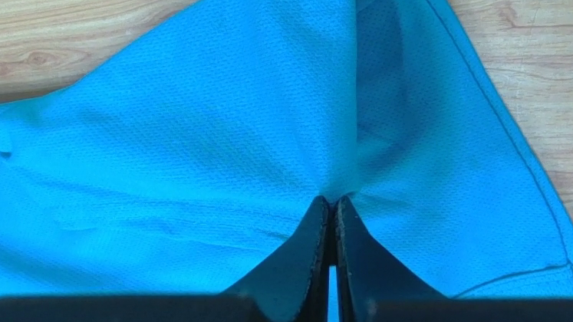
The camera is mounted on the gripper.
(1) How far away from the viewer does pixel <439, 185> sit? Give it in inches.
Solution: Looks like 6.8 inches.
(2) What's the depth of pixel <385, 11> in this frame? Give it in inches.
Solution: 6.2 inches, roughly.
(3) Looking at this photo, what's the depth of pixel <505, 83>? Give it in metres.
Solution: The camera is 0.159 metres from pixel <505, 83>.
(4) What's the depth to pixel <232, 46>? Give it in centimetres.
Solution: Maybe 17.3 centimetres.
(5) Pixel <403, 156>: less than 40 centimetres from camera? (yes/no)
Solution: yes
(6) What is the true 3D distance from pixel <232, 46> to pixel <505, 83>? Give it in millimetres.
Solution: Around 94 millimetres, point to point.
